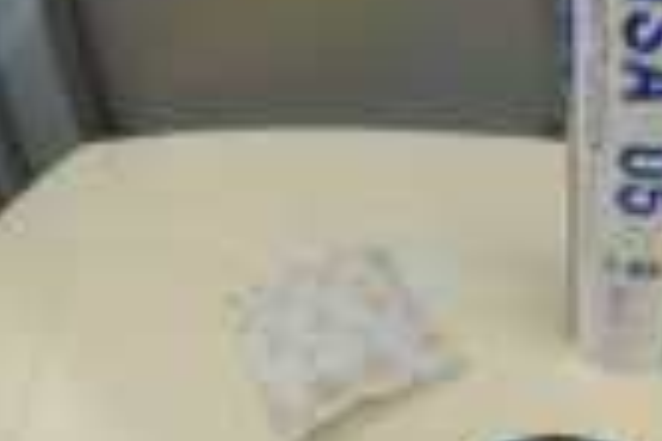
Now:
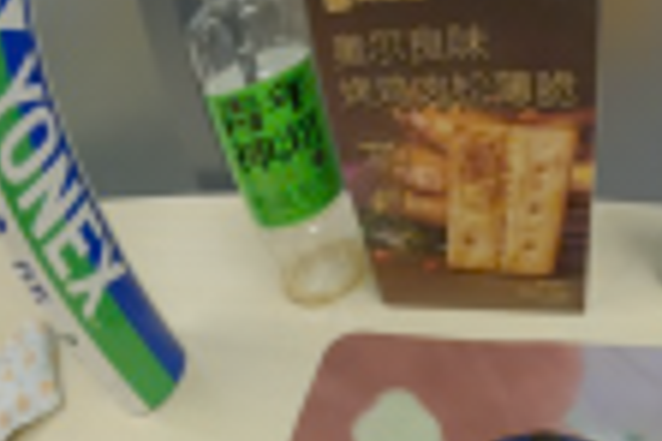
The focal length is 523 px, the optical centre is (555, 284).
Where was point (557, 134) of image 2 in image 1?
out of view
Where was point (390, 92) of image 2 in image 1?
out of view
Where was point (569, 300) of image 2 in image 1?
out of view
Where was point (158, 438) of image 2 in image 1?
out of view
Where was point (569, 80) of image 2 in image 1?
out of view
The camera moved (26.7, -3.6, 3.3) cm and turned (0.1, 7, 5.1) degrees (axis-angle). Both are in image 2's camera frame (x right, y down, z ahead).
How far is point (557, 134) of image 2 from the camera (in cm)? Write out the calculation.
In image 1: out of view, so can't triangulate
Depth by eye ≈ 21.1 cm
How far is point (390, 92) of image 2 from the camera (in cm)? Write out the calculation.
In image 1: out of view, so can't triangulate
Depth by eye ≈ 19.9 cm
